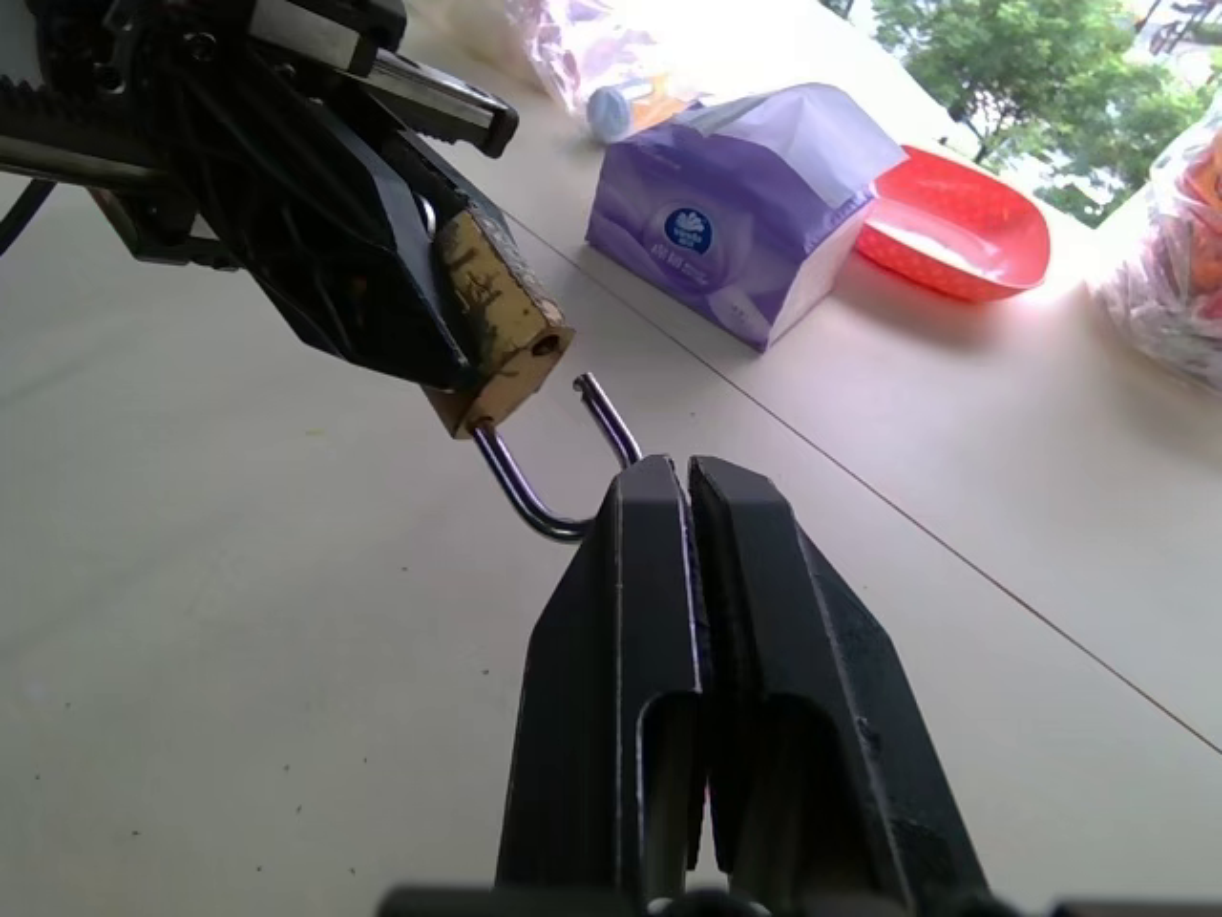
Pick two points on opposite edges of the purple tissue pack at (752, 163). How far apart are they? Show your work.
Actual size ~ 12.6 cm
Edges: (673, 292), (800, 86)
Size in pixels = sqrt((800 - 673)**2 + (292 - 86)**2) = 242 px
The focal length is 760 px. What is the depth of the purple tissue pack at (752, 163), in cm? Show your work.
Depth = focal length * actual size / size in pixels = 760 * 12.6 / 242 = 39.6 cm
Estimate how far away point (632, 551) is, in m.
0.07
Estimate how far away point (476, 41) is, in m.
0.56
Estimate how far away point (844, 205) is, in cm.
36.4
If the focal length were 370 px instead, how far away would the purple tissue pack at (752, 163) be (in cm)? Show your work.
Depth = focal length * actual size / size in pixels = 370 * 12.6 / 242 = 19.3 cm
